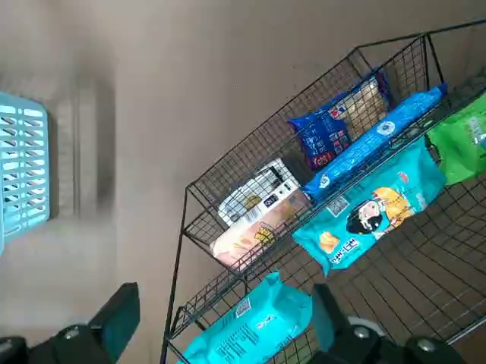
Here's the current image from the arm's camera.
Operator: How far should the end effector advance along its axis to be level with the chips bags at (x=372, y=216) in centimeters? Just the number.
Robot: 6.8
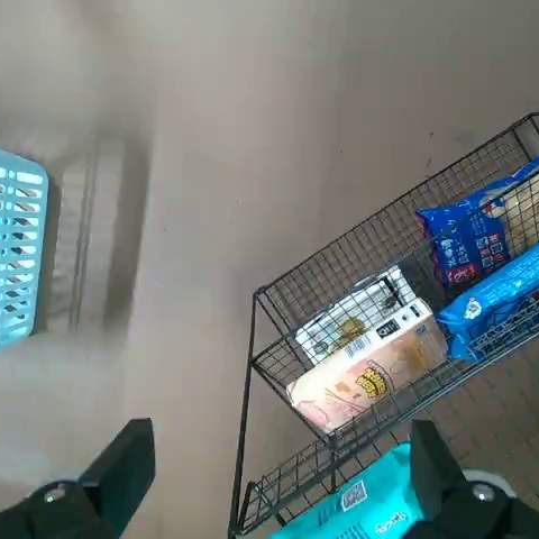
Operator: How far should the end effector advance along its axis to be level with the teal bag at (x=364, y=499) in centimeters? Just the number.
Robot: 6.6
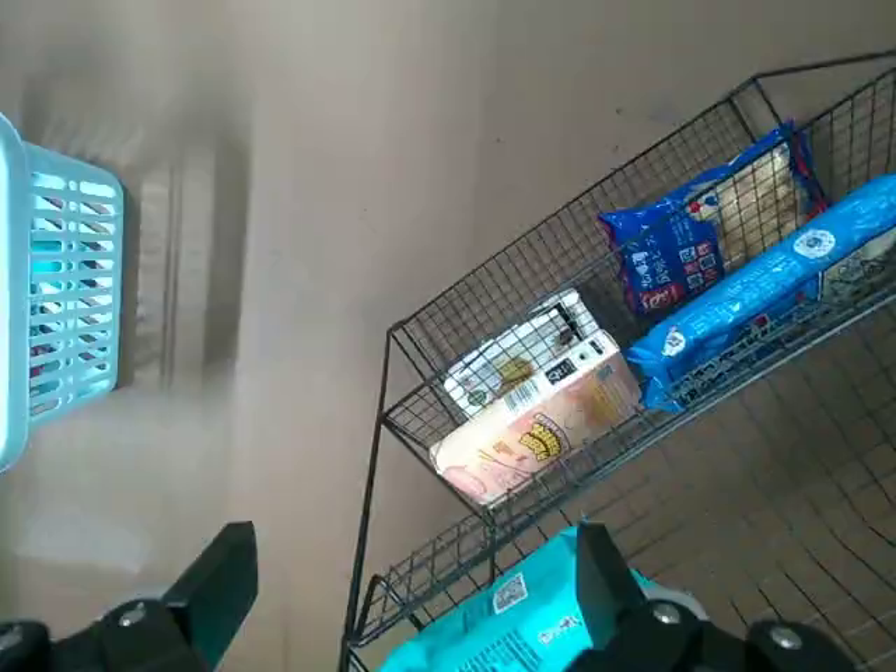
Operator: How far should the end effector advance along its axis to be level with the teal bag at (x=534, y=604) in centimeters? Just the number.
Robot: 4.8
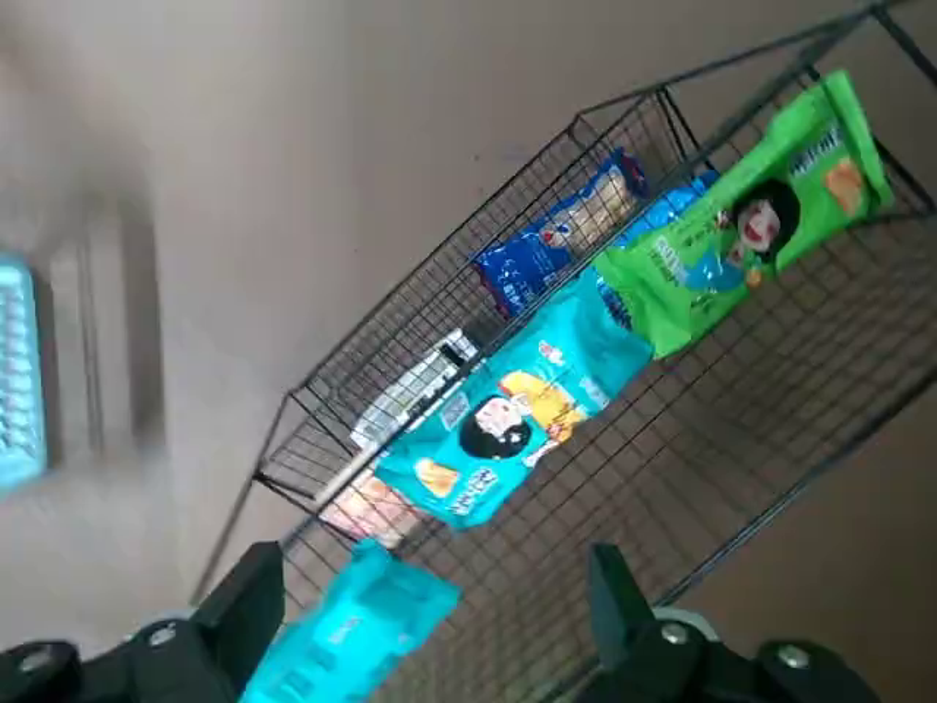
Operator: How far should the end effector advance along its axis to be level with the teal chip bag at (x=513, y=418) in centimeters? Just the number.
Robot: 8.4
